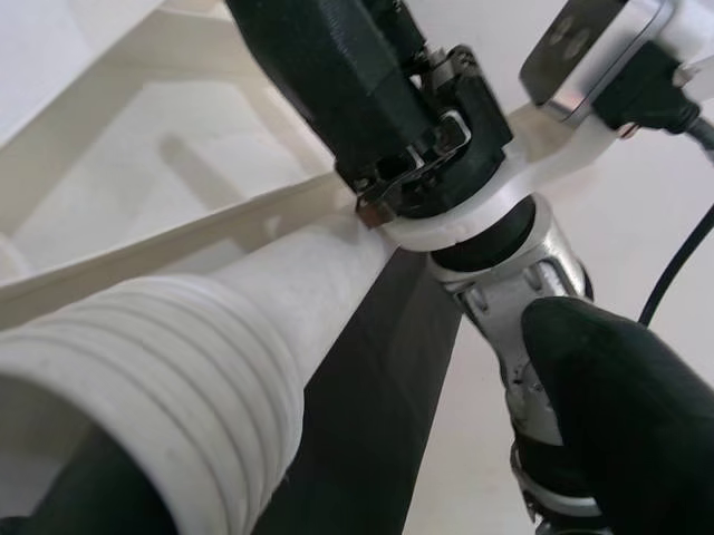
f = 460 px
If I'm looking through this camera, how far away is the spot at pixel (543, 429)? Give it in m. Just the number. 0.226
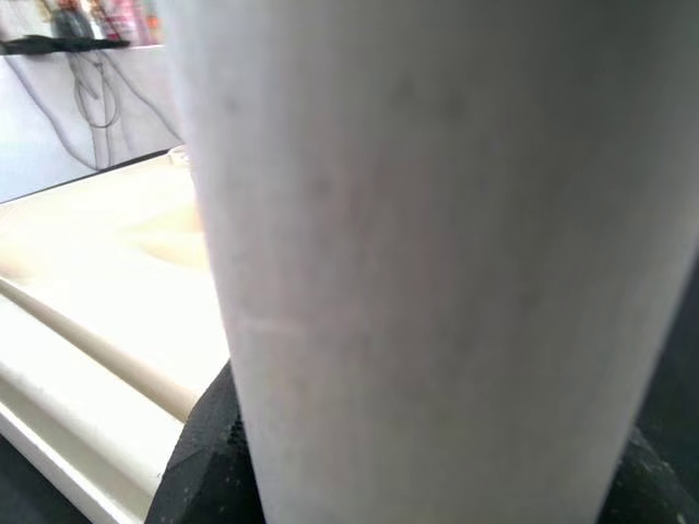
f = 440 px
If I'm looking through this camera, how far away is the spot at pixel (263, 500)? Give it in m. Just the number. 0.065
